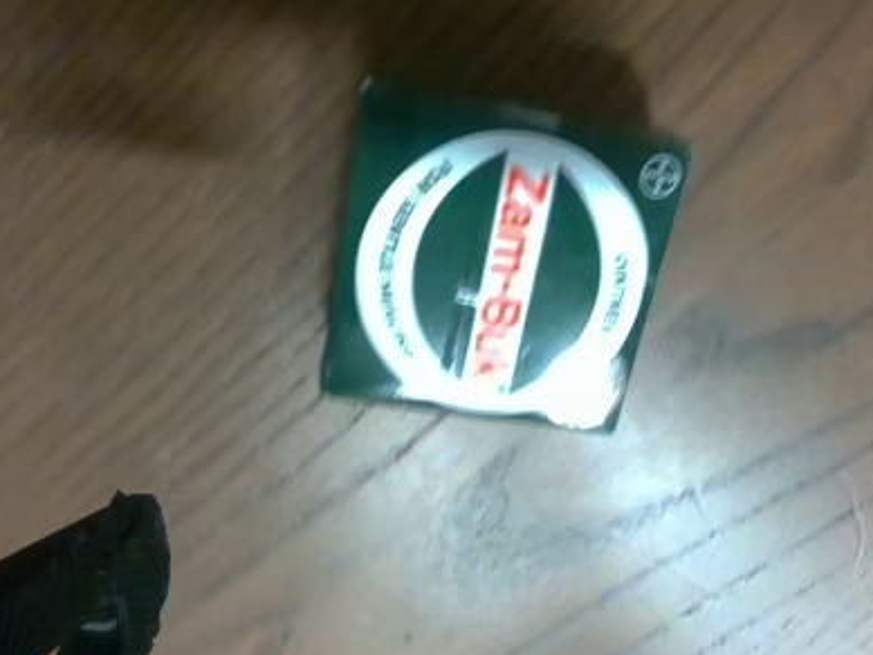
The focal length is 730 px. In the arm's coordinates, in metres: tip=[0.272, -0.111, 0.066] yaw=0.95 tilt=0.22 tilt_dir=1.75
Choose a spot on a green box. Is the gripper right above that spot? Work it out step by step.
Green box: at (512, 207)
Going straight down, the gripper lands at: (482, 395)
Error right in the picture ~ 0.006 m
Error up in the picture ~ 0.038 m
Picture right, in the arm's axes = (cos(yaw), sin(yaw)) = (cos(0.95), sin(0.95)) = (0.582, 0.813)
Picture up, in the arm's axes = (-sin(yaw), cos(yaw)) = (-0.813, 0.582)
Move = error right * picture right + error up * picture up = 0.006 * (0.582, 0.813) + 0.038 * (-0.813, 0.582) = (-0.027, 0.027) m
Target = tip + move = (0.272, -0.111) + (-0.027, 0.027) = (0.245, -0.084) m
Length of the move = sqrt((-0.027)**2 + 0.027**2) = 0.038 m
Lined up (within 0.02 m)? 0.038 >= 0.02, so no
